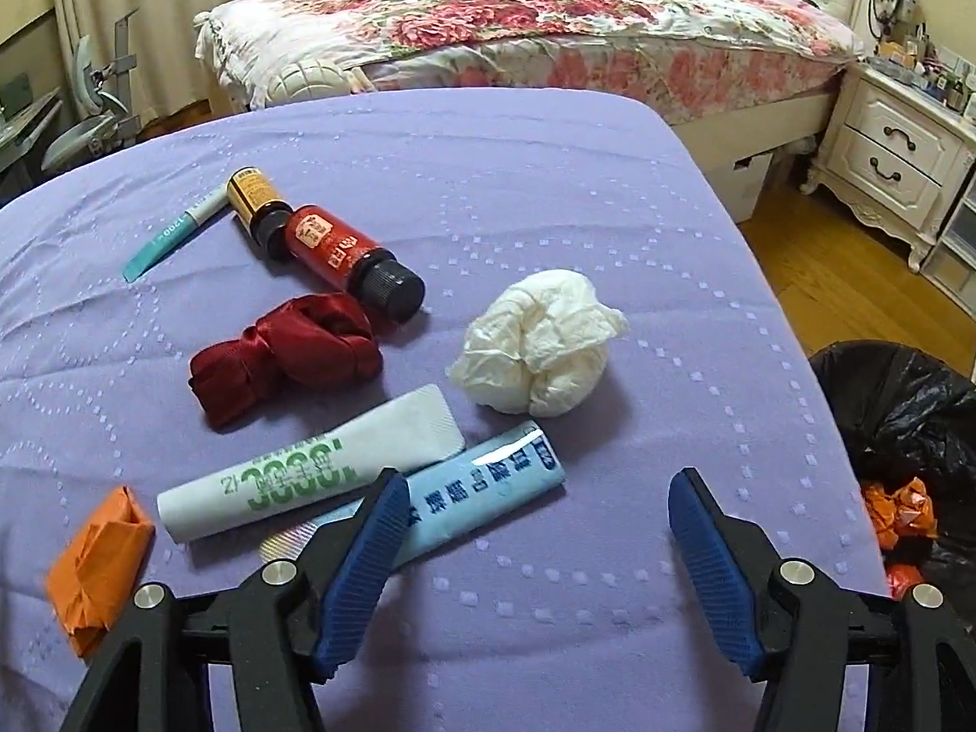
Would a robot that believes the white tube located at <304, 470> is further right than the white crumpled tissue ball in this view be mistaken? yes
Would the test x < width / 2 evaluate to true for the teal tube located at <168, 236>? yes
If the image were mistakenly rotated 180 degrees, which side of centre would the teal tube located at <168, 236> land on, left or right? right
If depth keying removed only the more distant of the white tube located at <304, 470> and the teal tube located at <168, 236>, would the teal tube located at <168, 236> disappear from the picture? yes
Of the two upright gridlines in a rule-of-thirds overlay, which one, right or left, is closer to the amber bottle located at <253, 201>? left
If each half of the frame held a separate inventory, which half's inventory, left or right, would be missing the amber bottle located at <253, 201>? right
